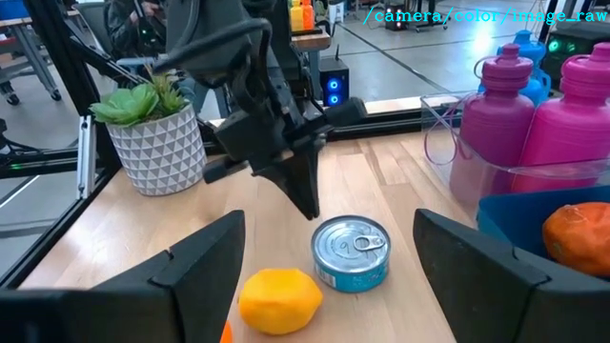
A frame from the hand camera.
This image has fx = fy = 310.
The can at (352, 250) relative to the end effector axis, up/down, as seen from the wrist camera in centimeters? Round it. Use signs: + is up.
-14
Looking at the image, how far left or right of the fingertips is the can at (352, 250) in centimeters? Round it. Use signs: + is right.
4
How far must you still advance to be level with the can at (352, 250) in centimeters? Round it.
18
